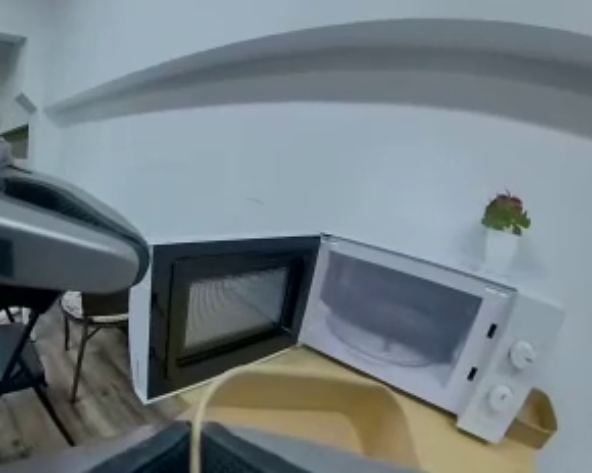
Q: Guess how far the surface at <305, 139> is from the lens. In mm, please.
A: around 1008 millimetres
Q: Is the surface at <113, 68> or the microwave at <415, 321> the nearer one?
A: the microwave at <415, 321>
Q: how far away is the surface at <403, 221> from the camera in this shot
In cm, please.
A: around 86.5 centimetres
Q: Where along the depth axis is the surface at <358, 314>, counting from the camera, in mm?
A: around 777 millimetres
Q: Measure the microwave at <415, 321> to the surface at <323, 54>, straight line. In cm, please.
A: around 82.2 centimetres
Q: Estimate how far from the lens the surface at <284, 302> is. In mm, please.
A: around 593 millimetres
